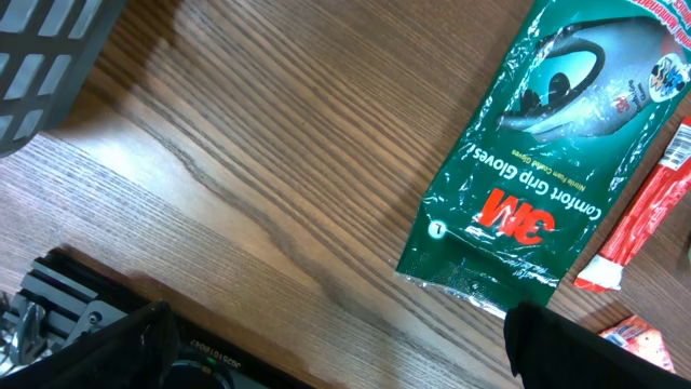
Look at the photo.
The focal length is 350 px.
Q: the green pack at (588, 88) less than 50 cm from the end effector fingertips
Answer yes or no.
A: Yes
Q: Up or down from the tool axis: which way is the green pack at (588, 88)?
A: Up
